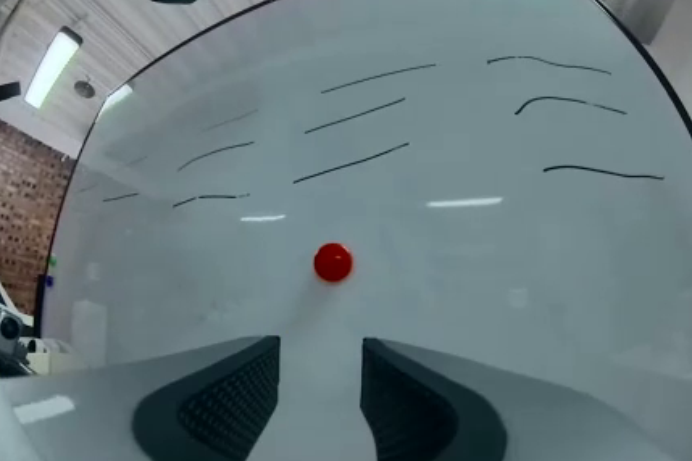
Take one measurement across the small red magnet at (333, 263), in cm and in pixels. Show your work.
Actual span ≈ 2.9 cm
Edges: (333, 242), (333, 282)
Span in the image = 282 − 242 = 40 px
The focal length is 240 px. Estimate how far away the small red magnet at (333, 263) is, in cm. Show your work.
Distance from the camera = focal length × actual span / span in the image = 240 × 2.9 / 40 = 17.4 cm
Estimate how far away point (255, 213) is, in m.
0.211
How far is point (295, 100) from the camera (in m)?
0.239
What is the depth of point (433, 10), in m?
0.219
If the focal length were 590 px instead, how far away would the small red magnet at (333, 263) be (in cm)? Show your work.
Distance from the camera = focal length × actual span / span in the image = 590 × 2.9 / 40 = 42.8 cm
